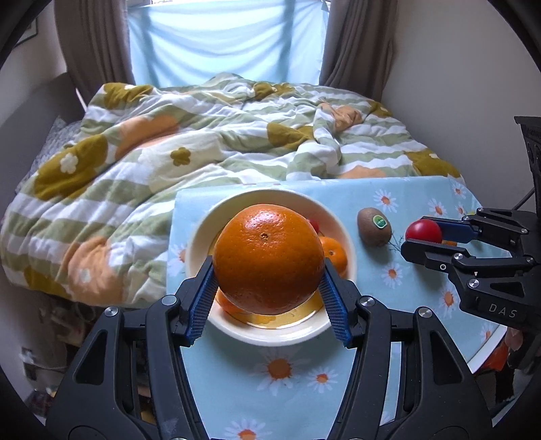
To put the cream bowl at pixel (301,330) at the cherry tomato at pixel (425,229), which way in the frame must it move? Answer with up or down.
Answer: Up
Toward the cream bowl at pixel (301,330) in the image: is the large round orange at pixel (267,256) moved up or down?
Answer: Down
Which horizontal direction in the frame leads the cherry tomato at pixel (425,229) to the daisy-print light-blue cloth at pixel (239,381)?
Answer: Left
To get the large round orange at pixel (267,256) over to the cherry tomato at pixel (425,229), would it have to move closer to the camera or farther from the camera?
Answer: Farther
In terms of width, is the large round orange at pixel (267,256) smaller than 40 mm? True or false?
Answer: False
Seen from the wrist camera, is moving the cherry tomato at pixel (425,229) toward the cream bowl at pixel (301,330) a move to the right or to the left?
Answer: Left
